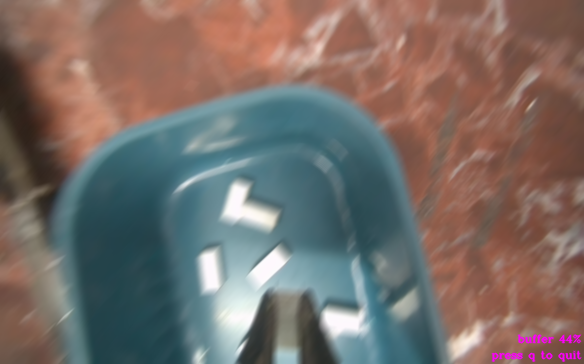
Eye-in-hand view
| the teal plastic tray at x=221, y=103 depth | 9.5 cm. |
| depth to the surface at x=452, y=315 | 14.8 cm. |
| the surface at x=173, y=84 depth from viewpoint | 16.8 cm. |
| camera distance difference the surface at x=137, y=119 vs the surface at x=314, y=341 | 10.5 cm. |
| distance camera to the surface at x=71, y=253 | 10.1 cm. |
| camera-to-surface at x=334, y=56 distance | 16.0 cm. |
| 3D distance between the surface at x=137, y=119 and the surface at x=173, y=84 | 4.0 cm. |
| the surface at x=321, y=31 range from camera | 16.1 cm. |
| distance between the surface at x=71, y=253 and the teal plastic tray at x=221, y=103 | 10.1 cm. |
